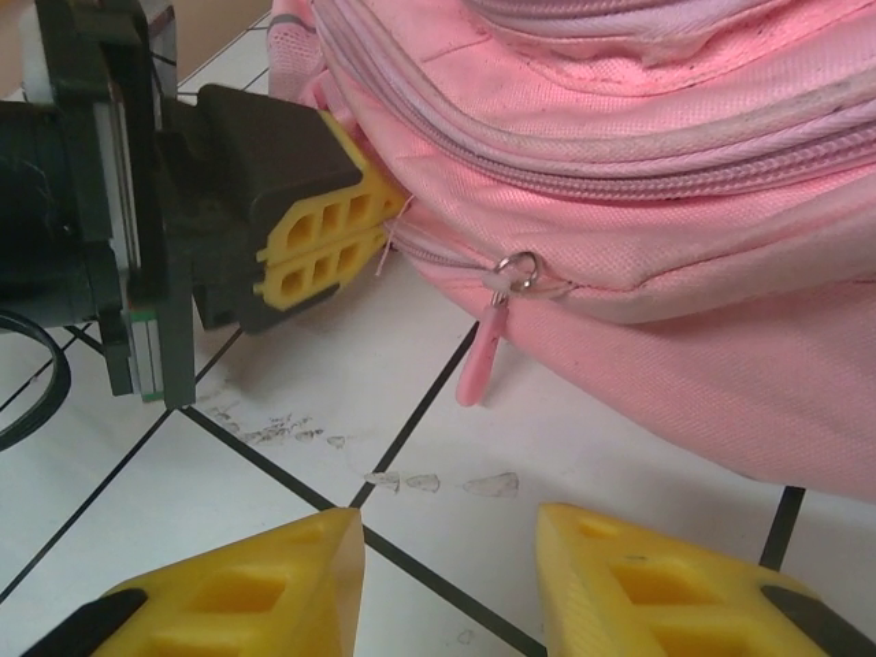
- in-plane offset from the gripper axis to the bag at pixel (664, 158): 41 millimetres to the right, then 57 millimetres up
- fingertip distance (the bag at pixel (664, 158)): 79 millimetres
